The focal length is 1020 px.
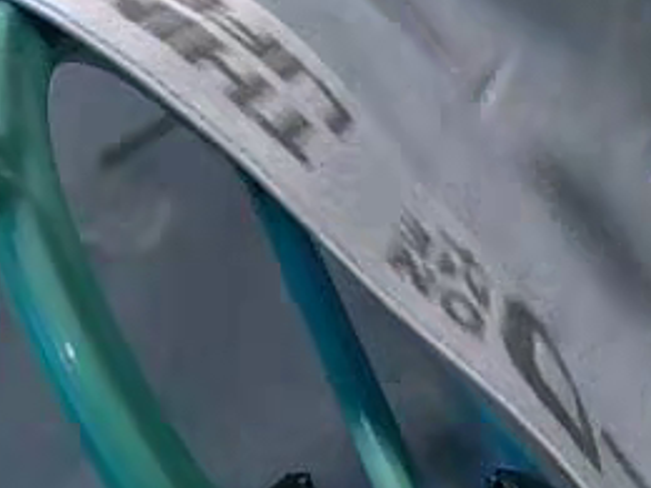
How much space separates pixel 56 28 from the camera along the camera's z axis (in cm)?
9.2

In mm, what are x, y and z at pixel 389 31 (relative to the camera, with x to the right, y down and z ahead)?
(11, -35, 177)

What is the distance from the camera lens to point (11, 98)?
80 mm

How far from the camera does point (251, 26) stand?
0.115 metres

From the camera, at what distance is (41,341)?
0.072m

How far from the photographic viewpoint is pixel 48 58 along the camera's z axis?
0.293 ft

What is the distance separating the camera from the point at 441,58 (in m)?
0.185

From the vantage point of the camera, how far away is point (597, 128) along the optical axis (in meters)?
0.201

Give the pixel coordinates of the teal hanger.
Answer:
(143,459)

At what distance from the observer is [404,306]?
0.099 meters
